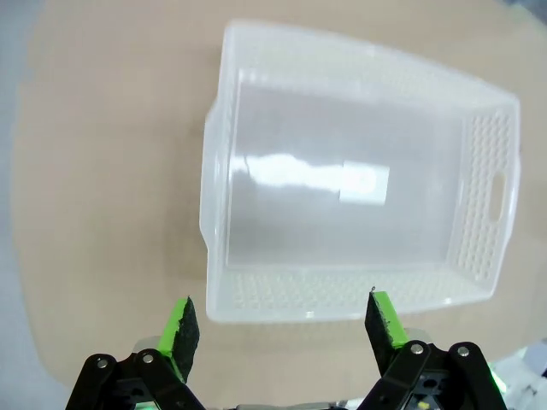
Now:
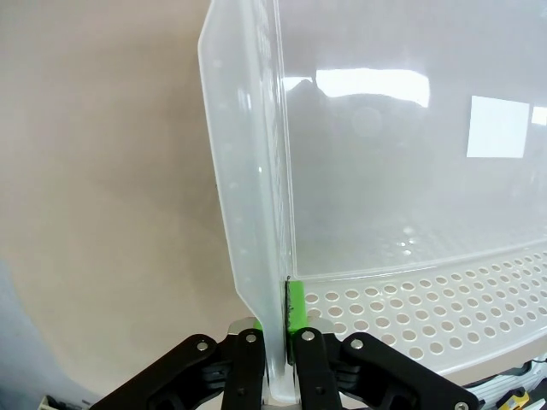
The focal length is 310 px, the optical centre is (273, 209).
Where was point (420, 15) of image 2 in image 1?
[312, 121]
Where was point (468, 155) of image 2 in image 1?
[340, 201]
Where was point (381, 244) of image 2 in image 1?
[287, 258]
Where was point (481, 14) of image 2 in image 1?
[352, 116]
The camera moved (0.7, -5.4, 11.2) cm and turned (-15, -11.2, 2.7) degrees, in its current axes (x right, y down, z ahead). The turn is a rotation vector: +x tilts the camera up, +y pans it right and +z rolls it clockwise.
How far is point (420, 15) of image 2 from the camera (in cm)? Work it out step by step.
Match in image 1: (312, 121)
Lens distortion: too large to triangulate
Estimated depth ≈ 12.0 cm
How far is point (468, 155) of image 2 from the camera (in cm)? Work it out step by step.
Match in image 1: (340, 201)
Lens distortion: too large to triangulate
Estimated depth ≈ 15.2 cm
